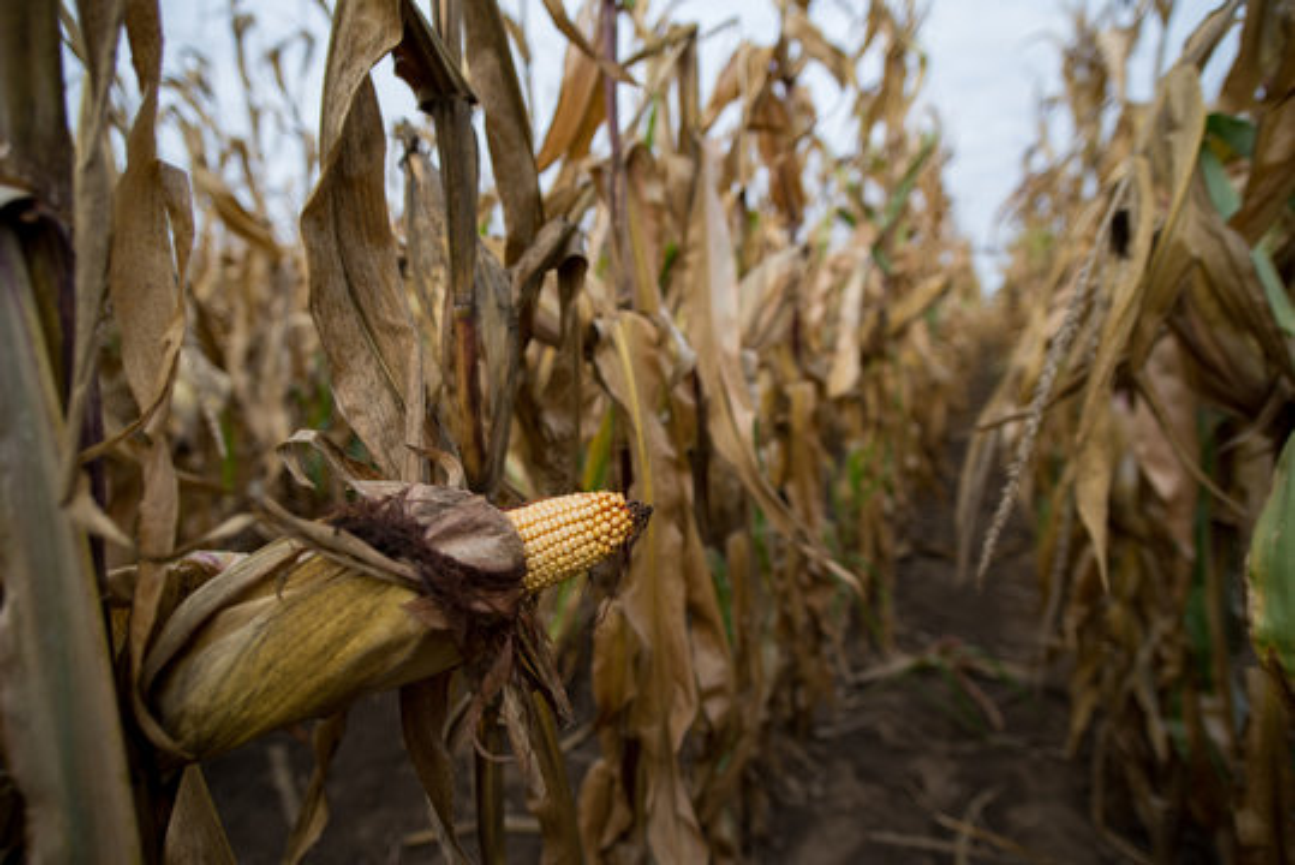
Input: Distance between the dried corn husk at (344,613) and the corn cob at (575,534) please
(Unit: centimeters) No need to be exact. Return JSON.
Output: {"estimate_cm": 9}
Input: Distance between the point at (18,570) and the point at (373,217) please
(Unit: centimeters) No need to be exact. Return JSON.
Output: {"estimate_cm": 21}
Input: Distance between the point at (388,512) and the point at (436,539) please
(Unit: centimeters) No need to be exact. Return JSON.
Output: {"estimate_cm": 2}
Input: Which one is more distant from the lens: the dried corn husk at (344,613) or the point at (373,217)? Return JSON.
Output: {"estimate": "point at (373,217)"}
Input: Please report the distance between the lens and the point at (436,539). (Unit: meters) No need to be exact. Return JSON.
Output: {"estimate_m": 0.30}
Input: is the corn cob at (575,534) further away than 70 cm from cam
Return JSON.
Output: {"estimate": false}
